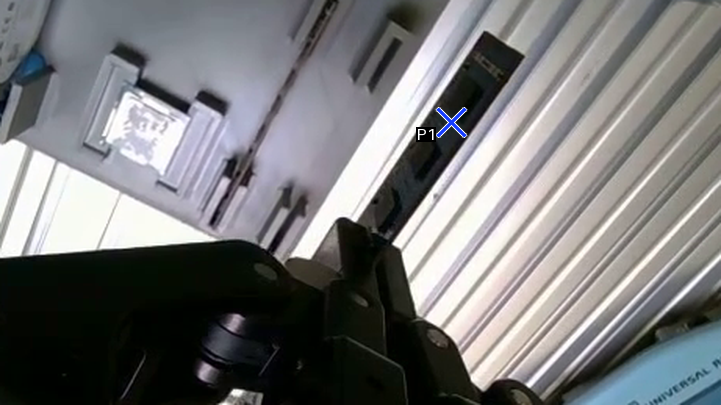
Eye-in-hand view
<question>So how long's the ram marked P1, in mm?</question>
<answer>51 millimeters</answer>
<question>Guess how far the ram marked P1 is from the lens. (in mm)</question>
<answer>145 millimeters</answer>
